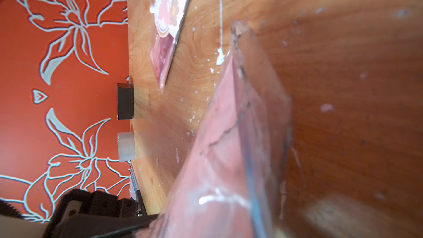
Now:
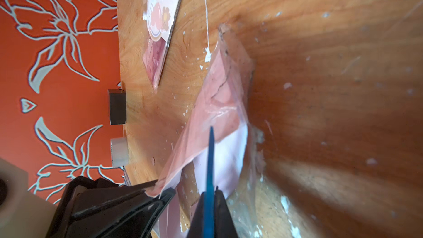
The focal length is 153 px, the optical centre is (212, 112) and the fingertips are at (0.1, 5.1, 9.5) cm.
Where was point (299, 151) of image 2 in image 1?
[339, 196]
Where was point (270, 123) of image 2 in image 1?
[298, 151]
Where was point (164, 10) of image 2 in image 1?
[173, 2]
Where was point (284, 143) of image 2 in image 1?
[316, 181]
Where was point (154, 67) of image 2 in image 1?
[160, 65]
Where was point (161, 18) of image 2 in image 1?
[169, 12]
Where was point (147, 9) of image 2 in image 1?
[155, 1]
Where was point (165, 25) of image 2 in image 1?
[173, 19]
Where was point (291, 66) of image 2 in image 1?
[335, 83]
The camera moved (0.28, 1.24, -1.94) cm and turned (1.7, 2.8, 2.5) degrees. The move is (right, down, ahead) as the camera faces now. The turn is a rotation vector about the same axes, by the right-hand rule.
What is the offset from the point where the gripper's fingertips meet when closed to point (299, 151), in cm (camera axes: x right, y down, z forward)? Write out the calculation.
Same point in image 1: (339, 196)
Lens distortion: small
Corrected for the turn = (339, 196) rotated by (-1.7, -2.8, -2.5) degrees = (332, 193)
Parallax in y = 193 - 151 = 42 px
Pixels from centre = 193 - 112 = 81 px
Depth = (focal length · move down - pixels from centre · move ahead) / parallax = (153 · 1.24 - 81 · (-1.94)) / 42 = (189.72 - (-157.14)) / 42 = 346.86 / 42 = 8.3 cm
Right of the camera ≈ 4.7 cm
Down from the camera ≈ 1.9 cm
From the fingertips = (right, down, depth) - fingertips = (4.7, 1.9, 8.3) - (0.1, 5.1, 9.5) = (4.6, -3.2, -1.2) cm
Between the fingers? no
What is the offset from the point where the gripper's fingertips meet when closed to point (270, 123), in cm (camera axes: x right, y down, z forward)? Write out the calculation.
Same point in image 1: (298, 151)
Lens distortion: small
Corrected for the turn = (298, 151) rotated by (-1.7, -2.8, -2.5) degrees = (291, 151)
Parallax in y = 151 - 123 = 28 px
Pixels from centre = 151 - 112 = 39 px
Depth = (focal length · move down - pixels from centre · move ahead) / parallax = (153 · 1.24 - 39 · (-1.94)) / 28 = (189.72 - (-75.66)) / 28 = 265.38 / 28 = 9.5 cm
Right of the camera = (x - centre x) · depth / focal length = (270 - 212) · 9.5 / 153 = 3.6 cm
Down from the camera = (y - centre y) · depth / focal length = (123 - 112) · 9.5 / 153 = 0.7 cm
From the fingertips = (right, down, depth) - fingertips = (3.6, 0.7, 9.5) - (0.1, 5.1, 9.5) = (3.5, -4.4, 0.0) cm
Between the fingers? no
